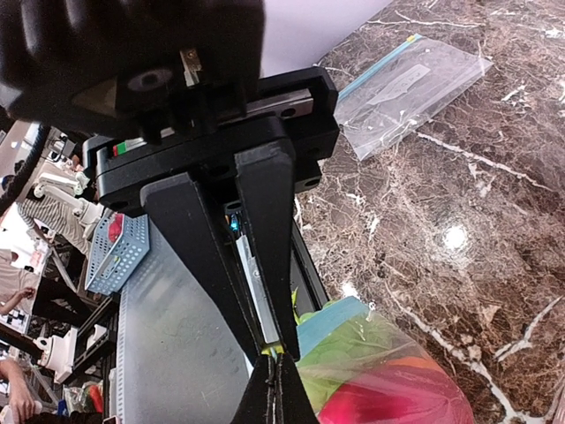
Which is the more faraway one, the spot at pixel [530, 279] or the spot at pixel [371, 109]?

The spot at pixel [371, 109]

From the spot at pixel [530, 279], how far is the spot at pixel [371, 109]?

296 mm

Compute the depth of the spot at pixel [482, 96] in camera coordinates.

285 mm

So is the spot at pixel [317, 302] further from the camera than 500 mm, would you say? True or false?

False

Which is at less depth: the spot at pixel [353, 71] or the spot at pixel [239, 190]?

The spot at pixel [239, 190]

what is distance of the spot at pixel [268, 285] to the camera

99 mm

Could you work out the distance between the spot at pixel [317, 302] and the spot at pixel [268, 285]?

231 mm

